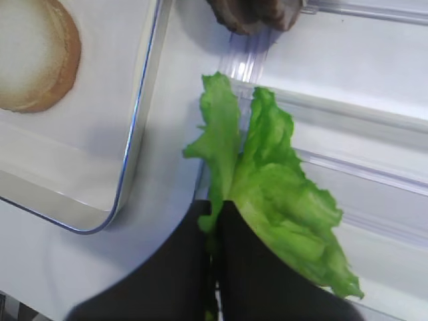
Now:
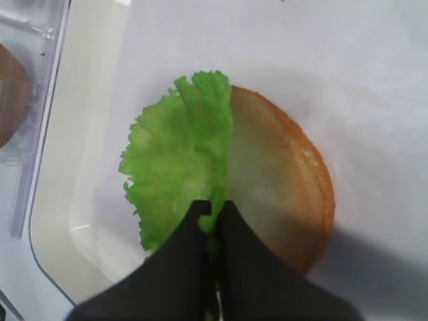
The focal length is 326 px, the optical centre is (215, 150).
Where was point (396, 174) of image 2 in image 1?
[107, 19]
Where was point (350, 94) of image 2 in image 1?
out of view
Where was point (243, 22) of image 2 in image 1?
out of view
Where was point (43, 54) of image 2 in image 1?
out of view
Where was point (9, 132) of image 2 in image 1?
out of view
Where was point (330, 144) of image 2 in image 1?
[78, 10]
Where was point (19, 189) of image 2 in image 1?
out of view
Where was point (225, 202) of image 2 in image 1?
on the gripper
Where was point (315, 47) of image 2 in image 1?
out of view
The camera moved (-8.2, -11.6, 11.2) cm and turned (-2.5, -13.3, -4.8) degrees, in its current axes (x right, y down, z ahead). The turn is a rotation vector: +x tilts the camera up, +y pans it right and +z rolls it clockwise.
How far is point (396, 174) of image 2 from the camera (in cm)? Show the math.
In image 1: (107, 19)
Lens distortion: small
Without the rotation = (107, 19) rotated by (2.5, 13.3, 4.8) degrees = (196, 3)
Disparity in x = 196 - 396 = -200 px
Pixels from centre = 196 - 215 = -19 px
Depth = (focal length * move right - pixels from centre * move ahead) / disparity = (326 * (-8.2) - (-19) * 11.2) / (-200) = (-2673.2 - (-212.8)) / (-200) = -2460.4 / (-200) = 12.3 cm
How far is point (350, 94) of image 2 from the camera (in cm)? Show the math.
In image 1: out of view, so can't triangulate
Estimated depth: about 13.4 cm
